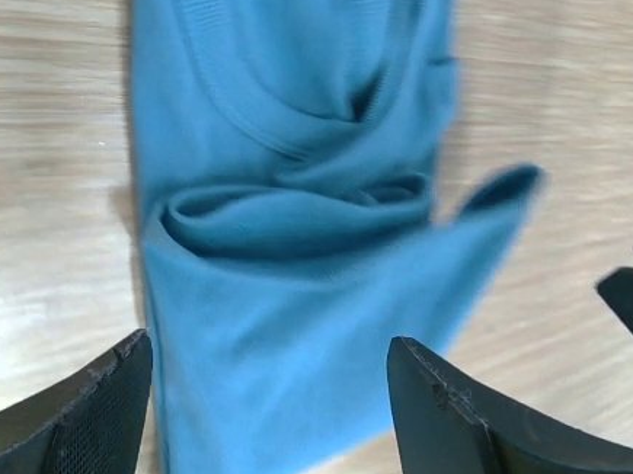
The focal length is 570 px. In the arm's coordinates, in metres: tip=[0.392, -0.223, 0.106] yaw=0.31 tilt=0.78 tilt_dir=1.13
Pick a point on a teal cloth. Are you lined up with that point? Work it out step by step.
Teal cloth: at (296, 69)
Where the gripper would land if it went straight down: (150, 259)
Offset right in the picture: about 0.065 m
Offset up in the picture: about 0.068 m
Picture right, in the arm's axes = (cos(yaw), sin(yaw)) = (cos(0.31), sin(0.31)) = (0.952, 0.305)
Picture up, in the arm's axes = (-sin(yaw), cos(yaw)) = (-0.305, 0.952)
Move = offset right * picture right + offset up * picture up = 0.065 * (0.952, 0.305) + 0.068 * (-0.305, 0.952) = (0.041, 0.085) m
New position = tip + move = (0.392, -0.223) + (0.041, 0.085) = (0.433, -0.138) m
Length of the move = sqrt(0.041^2 + 0.085^2) = 0.094 m
Lined up (within 0.02 m)? 0.094 >= 0.02, so no
